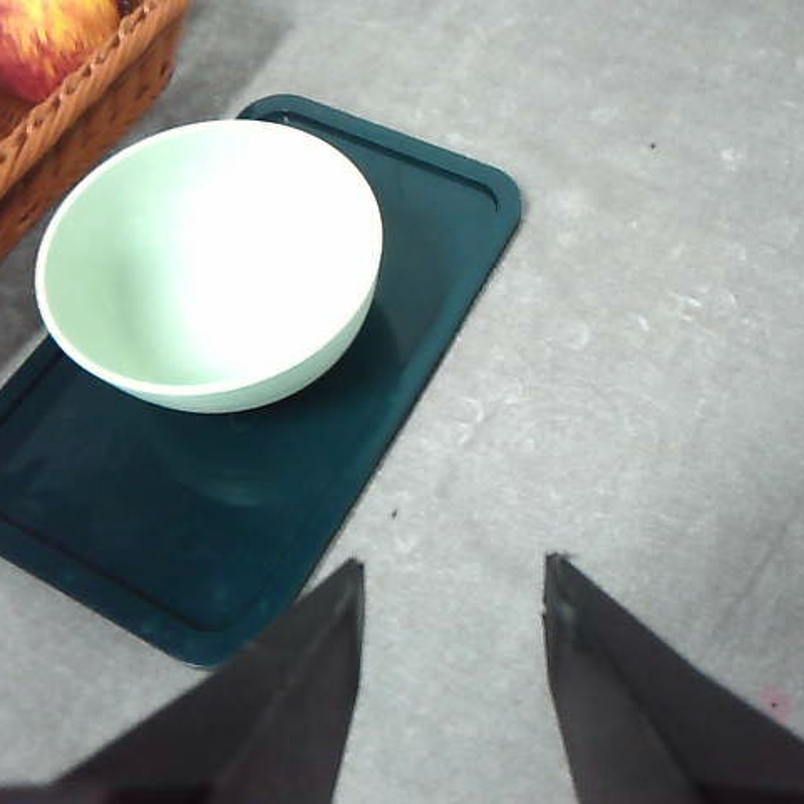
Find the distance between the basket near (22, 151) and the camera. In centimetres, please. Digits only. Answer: 32.4
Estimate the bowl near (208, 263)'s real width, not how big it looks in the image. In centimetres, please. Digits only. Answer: 13.2
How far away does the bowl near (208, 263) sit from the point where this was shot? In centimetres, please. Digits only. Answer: 35.1
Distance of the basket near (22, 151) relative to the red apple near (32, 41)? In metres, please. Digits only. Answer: 0.071
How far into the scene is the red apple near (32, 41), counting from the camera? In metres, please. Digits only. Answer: 0.355
